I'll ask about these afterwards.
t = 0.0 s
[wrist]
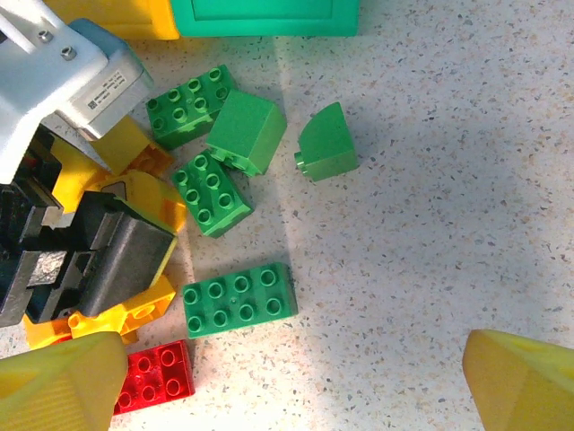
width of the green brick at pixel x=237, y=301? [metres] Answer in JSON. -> {"estimate_m": 0.031}
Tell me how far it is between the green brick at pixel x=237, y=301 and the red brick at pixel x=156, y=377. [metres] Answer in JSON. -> {"estimate_m": 0.067}
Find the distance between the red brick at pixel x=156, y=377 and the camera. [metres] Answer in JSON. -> {"estimate_m": 0.205}
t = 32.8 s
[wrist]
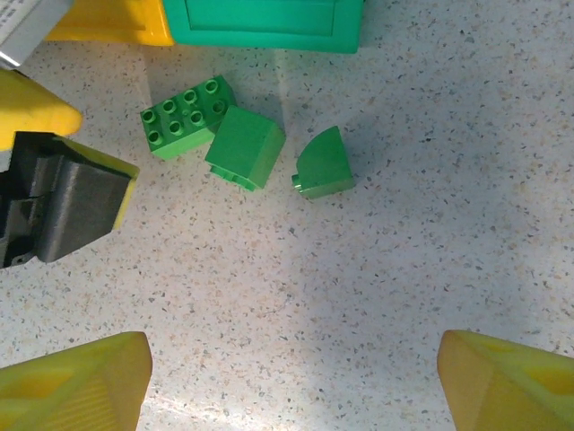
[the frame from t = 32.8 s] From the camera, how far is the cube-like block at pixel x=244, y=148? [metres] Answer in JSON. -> {"estimate_m": 0.209}
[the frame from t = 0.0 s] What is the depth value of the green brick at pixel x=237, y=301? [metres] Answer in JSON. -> {"estimate_m": 0.201}
